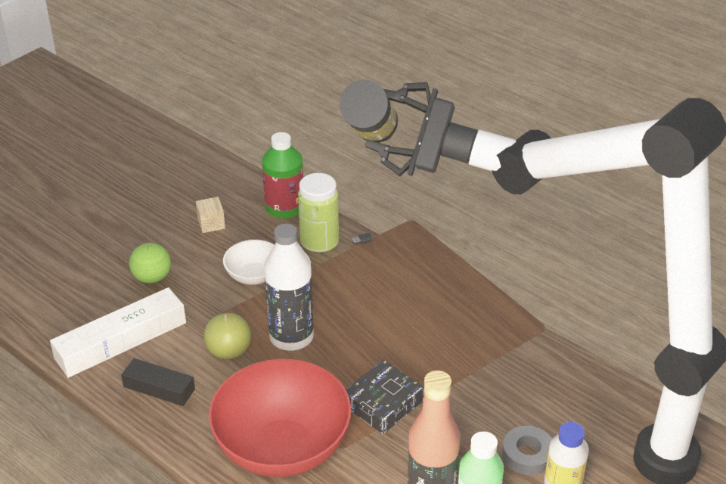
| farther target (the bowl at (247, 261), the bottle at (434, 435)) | bowl |
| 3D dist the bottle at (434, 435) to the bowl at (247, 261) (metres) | 0.56 |
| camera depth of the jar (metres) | 1.77 |
